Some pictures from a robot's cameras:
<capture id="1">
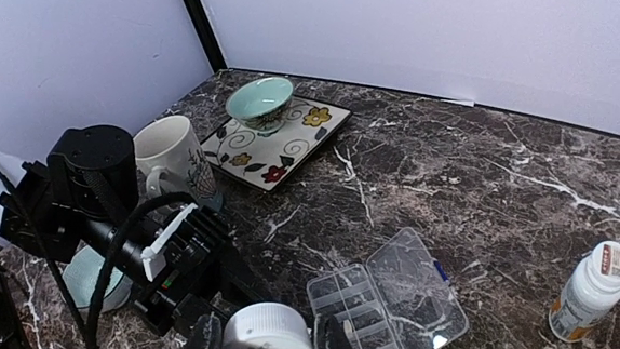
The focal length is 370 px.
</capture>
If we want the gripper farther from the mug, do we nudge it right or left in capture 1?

right

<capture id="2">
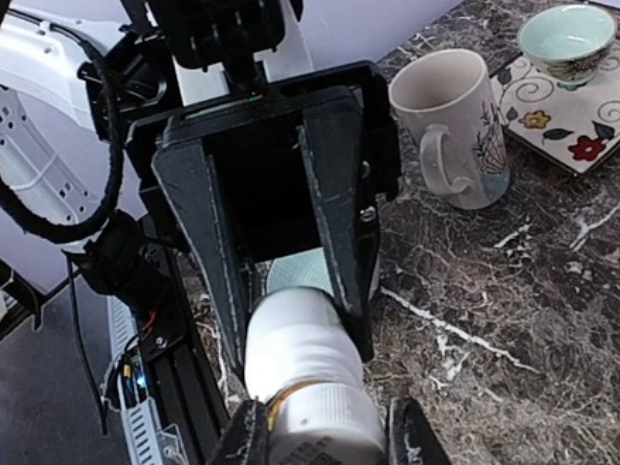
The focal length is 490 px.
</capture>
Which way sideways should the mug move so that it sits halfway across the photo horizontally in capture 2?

left

